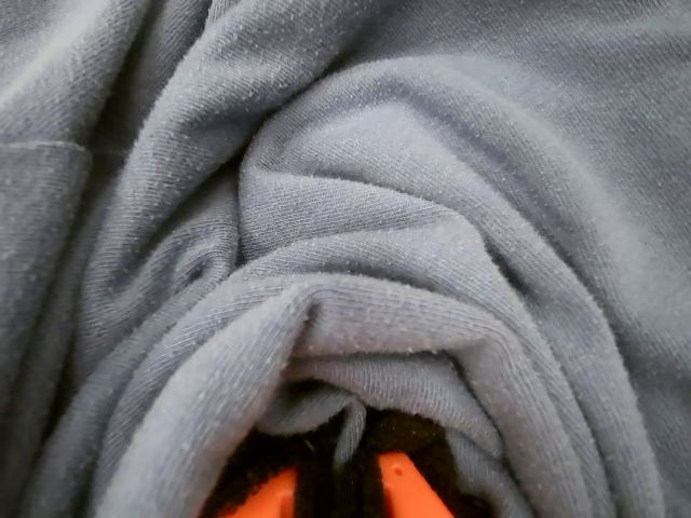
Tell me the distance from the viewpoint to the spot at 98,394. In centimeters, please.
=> 8.1 centimeters.
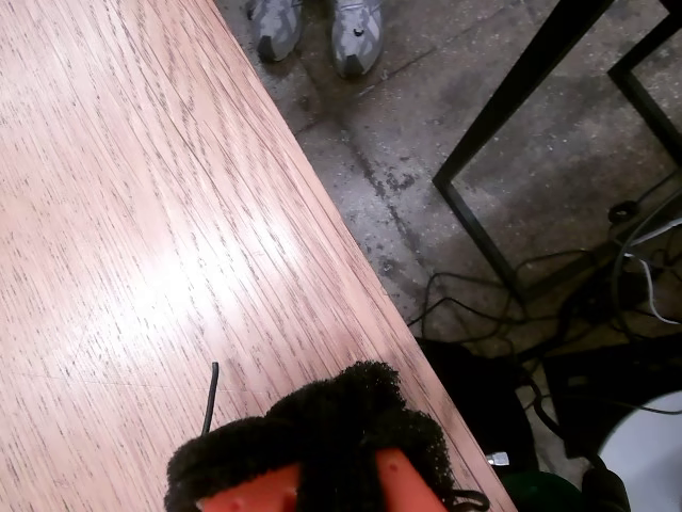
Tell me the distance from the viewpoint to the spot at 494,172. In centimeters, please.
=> 44.8 centimeters.
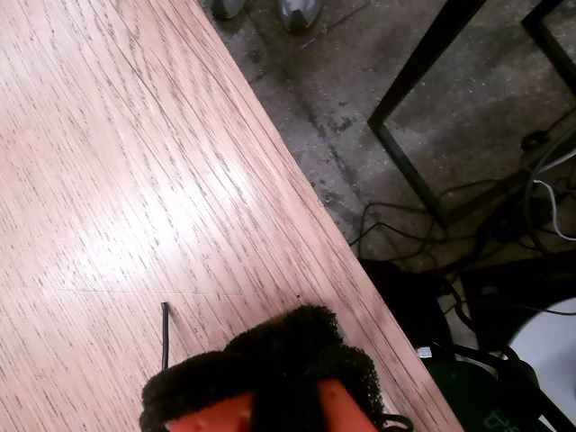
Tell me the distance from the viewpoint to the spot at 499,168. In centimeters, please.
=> 42.9 centimeters.
